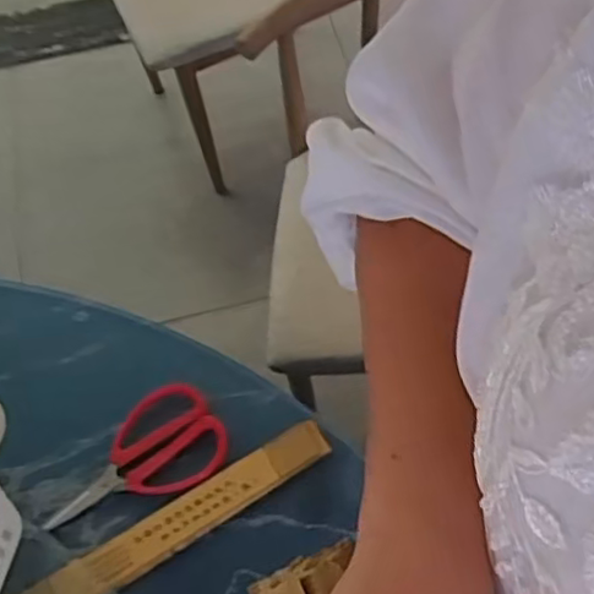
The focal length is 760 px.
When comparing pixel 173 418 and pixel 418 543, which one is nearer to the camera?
pixel 418 543

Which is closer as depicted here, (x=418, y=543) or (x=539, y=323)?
(x=539, y=323)

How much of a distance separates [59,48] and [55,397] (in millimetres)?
1588

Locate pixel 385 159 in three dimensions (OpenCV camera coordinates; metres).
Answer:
(0.041, -0.063, 0.346)

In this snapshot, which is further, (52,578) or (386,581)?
(52,578)

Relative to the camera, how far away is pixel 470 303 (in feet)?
0.937

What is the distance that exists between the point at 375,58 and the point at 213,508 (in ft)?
1.360

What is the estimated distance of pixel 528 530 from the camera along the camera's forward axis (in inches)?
9.55

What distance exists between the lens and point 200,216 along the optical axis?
1.789 meters

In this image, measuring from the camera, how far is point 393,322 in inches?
13.12

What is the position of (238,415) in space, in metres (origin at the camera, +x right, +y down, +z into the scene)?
(-0.050, 0.102, 0.669)

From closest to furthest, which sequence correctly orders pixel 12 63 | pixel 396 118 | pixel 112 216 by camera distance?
pixel 396 118 < pixel 112 216 < pixel 12 63

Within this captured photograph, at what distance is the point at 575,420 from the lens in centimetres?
22.2

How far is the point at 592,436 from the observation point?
0.219 metres

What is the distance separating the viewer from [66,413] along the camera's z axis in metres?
0.692

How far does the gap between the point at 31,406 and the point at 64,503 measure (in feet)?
0.329

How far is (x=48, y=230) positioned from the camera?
1722 mm

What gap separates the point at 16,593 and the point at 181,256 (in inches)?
46.76

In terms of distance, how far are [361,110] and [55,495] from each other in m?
0.459

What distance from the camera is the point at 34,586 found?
612mm

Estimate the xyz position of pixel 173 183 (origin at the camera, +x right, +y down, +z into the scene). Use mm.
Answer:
(-287, -267, 1802)

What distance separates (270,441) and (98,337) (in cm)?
20.0

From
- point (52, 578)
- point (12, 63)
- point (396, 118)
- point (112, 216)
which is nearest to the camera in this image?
point (396, 118)
